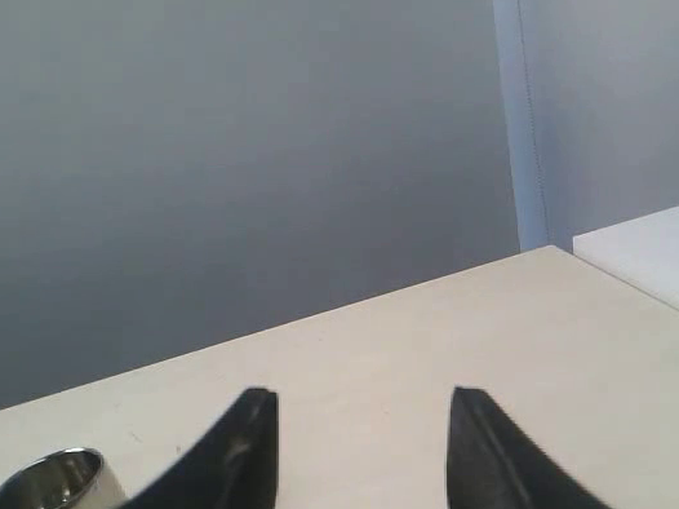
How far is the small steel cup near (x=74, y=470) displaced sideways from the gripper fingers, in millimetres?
Just about 186 millimetres left.
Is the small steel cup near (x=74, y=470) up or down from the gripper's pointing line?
Move the gripper down.
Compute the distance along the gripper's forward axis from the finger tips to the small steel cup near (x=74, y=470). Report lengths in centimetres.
24.1 centimetres along the approach axis.
